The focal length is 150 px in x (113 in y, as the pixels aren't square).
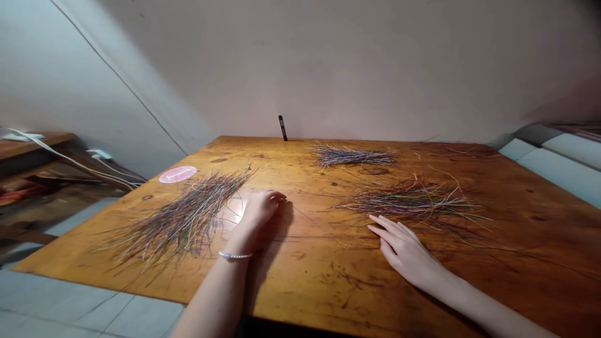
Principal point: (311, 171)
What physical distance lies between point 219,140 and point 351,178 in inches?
25.54

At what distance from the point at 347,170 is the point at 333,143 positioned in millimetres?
231

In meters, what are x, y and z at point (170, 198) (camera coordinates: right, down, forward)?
(-0.384, 0.098, 0.403)

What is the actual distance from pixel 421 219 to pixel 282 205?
32.0 centimetres

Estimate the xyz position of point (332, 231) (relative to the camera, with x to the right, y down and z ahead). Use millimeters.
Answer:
(45, 171, 312)

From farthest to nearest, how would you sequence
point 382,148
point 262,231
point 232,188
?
point 382,148
point 232,188
point 262,231

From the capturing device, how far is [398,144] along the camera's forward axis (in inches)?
24.48

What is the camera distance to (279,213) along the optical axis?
0.354m

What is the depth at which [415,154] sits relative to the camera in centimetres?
55.2

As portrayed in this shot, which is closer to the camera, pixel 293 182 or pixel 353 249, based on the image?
pixel 353 249

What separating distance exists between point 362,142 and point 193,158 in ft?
2.282

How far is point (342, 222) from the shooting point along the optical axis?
329 mm

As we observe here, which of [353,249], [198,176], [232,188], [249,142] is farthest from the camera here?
[249,142]

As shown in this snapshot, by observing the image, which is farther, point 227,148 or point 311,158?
point 227,148

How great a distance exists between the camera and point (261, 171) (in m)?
0.497

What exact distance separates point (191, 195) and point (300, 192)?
29.3 centimetres

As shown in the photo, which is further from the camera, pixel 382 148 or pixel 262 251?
pixel 382 148

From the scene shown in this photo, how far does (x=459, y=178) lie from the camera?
44.1 centimetres

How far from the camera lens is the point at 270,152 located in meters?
0.594

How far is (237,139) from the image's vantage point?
707mm

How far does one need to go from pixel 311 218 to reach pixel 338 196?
0.348 feet

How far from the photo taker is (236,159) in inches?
22.01

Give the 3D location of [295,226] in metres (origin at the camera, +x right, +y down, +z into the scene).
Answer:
(-0.036, 0.161, 0.324)
